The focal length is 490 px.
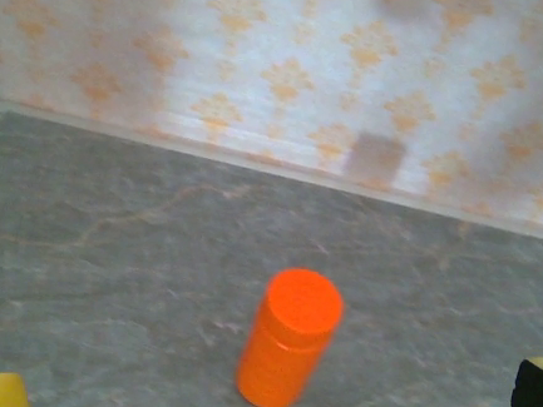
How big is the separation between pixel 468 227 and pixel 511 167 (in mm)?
90

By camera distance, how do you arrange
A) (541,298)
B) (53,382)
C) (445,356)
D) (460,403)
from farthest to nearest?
1. (541,298)
2. (445,356)
3. (460,403)
4. (53,382)

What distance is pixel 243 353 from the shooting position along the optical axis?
364 mm

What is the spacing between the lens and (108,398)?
35.1cm

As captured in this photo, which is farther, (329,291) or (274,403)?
(274,403)

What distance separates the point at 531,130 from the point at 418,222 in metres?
0.164

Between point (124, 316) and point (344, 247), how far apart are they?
23.4 centimetres

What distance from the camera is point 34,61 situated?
1.831 feet

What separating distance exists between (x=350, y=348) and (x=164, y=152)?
299 millimetres

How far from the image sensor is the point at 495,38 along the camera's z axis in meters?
0.501

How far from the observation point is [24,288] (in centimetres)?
39.8

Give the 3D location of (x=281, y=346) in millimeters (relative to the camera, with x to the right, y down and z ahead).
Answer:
(6, 91, 314)

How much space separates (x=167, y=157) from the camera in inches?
22.07

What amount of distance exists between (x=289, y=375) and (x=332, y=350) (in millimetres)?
100

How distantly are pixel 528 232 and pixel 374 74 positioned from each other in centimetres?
28.5

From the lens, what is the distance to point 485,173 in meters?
0.607

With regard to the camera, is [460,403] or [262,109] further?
[262,109]

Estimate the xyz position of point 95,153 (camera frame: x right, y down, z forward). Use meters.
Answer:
(-0.192, -0.055, 0.536)

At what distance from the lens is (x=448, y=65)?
20.63 inches

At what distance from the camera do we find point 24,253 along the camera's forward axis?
0.423 metres

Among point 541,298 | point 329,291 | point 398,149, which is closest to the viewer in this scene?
point 329,291

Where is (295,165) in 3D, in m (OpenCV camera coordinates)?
(0.029, -0.047, 0.616)

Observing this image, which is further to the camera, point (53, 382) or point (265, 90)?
point (265, 90)
